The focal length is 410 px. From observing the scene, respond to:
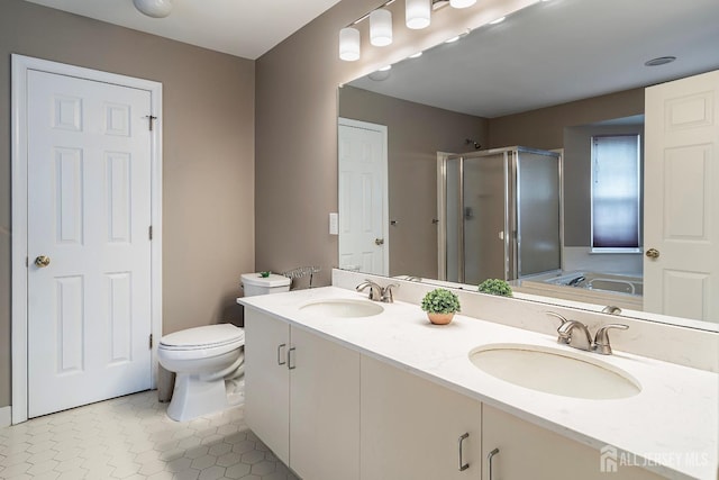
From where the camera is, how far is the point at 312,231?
2.52 metres

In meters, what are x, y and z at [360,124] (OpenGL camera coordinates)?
(0.00, 0.63, -2.20)

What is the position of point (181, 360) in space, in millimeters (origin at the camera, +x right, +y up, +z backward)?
(-969, -654, -2209)

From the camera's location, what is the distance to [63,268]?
240cm

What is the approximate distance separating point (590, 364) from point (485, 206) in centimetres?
74

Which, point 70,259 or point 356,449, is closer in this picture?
point 356,449

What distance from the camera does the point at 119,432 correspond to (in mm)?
2189

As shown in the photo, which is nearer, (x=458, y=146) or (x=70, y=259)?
(x=458, y=146)

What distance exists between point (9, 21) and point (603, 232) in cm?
307

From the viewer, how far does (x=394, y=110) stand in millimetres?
2008

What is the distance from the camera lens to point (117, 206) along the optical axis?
2.57m

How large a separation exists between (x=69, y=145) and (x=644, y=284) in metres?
2.91

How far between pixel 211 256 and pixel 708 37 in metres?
2.81

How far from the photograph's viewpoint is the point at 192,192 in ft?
9.35

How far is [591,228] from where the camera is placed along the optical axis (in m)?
1.32

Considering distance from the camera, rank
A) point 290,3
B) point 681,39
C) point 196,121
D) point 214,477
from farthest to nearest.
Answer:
1. point 196,121
2. point 290,3
3. point 214,477
4. point 681,39

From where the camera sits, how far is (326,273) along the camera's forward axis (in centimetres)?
242

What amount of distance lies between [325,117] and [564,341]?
176cm

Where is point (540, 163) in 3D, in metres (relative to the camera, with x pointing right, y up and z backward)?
(0.66, 0.28, -1.47)

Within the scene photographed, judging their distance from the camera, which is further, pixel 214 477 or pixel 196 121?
pixel 196 121

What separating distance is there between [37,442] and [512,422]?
2419 millimetres

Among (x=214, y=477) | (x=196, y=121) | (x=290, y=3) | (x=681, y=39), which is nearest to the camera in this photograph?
(x=681, y=39)

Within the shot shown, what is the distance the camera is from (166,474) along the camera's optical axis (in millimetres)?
1810
